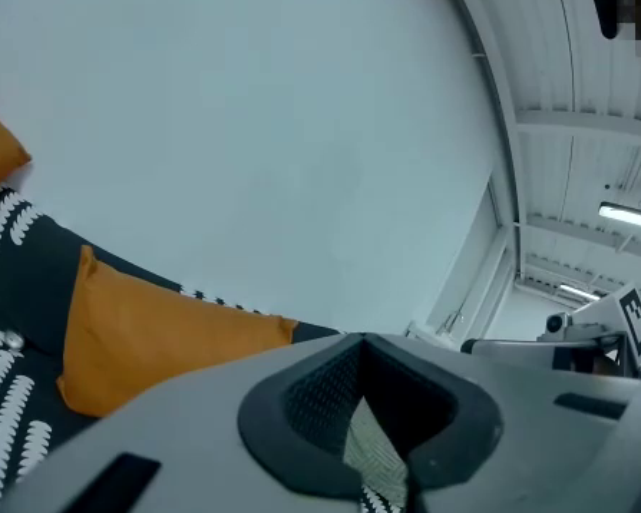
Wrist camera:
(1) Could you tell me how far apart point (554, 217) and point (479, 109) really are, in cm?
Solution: Straight line: 222.7 cm.
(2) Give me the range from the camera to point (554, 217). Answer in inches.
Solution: It's 74.2 in away.
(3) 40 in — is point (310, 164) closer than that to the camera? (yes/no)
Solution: Yes.
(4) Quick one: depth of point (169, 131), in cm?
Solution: Depth: 44.1 cm.
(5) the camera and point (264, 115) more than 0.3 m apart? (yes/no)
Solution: Yes.
